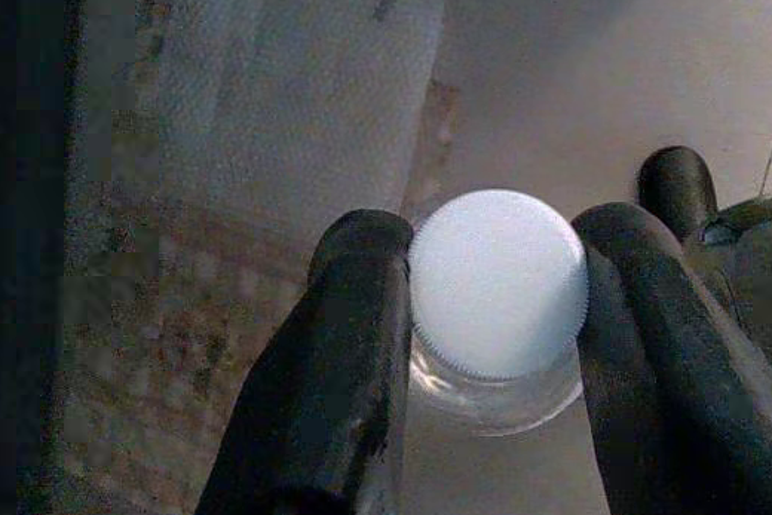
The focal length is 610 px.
grip width for the white ribbed cap located at (498, 260) - 25 mm
